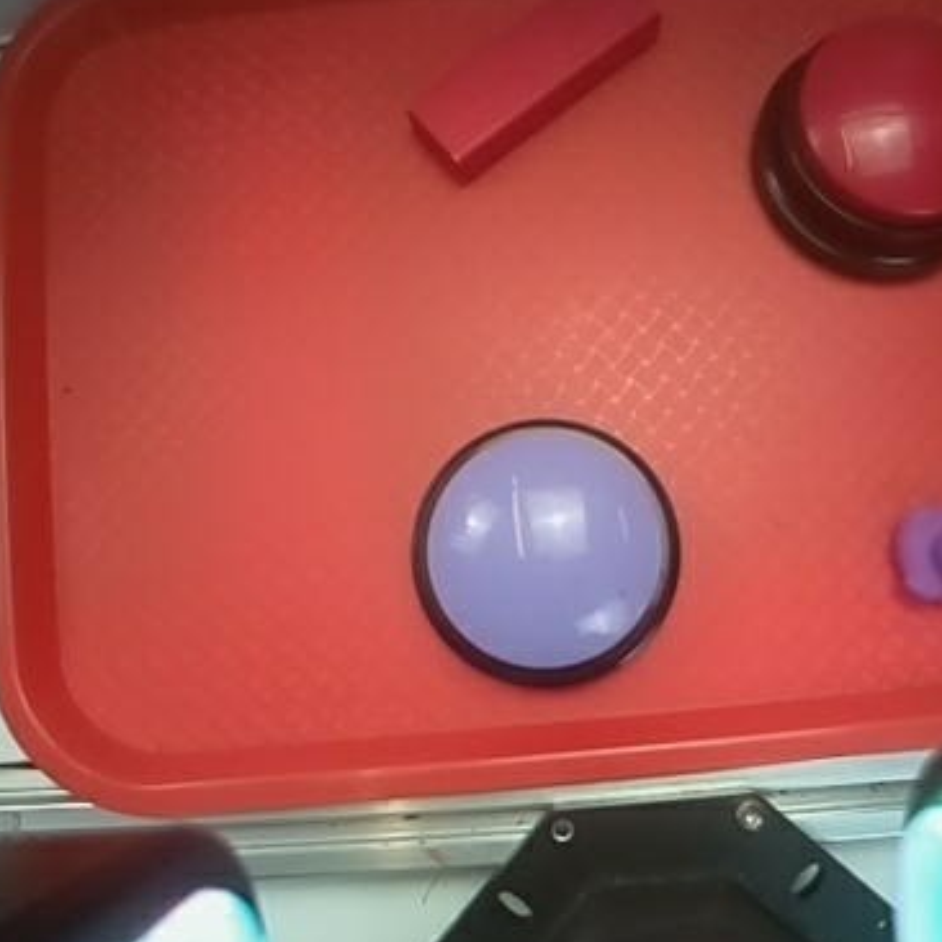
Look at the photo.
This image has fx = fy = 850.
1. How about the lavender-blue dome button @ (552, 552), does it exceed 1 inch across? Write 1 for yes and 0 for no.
1
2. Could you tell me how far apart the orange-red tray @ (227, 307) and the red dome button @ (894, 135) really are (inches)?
9.2 inches.
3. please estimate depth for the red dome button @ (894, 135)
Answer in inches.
10.5 inches.
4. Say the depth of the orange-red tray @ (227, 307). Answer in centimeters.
29.8 centimeters.
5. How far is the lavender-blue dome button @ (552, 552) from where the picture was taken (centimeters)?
26.3 centimeters.
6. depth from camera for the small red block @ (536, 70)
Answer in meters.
0.291 meters.
